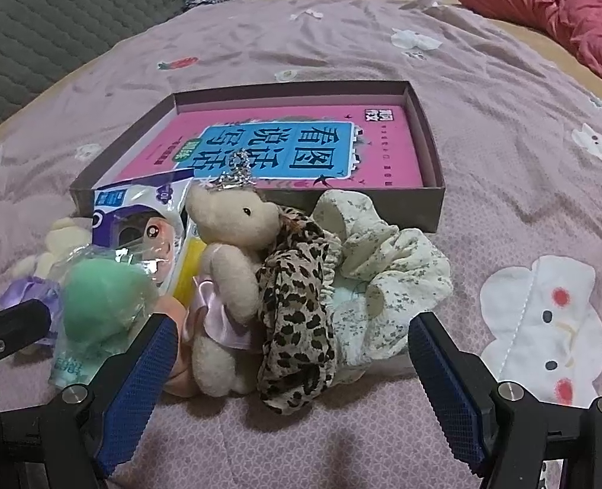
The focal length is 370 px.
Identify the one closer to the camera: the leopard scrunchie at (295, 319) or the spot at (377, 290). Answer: The leopard scrunchie at (295, 319)
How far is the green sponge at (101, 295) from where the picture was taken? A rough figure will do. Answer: Roughly 16 cm
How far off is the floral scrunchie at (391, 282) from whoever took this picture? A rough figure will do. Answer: Roughly 17 cm
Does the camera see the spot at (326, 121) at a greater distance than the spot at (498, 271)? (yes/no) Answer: Yes
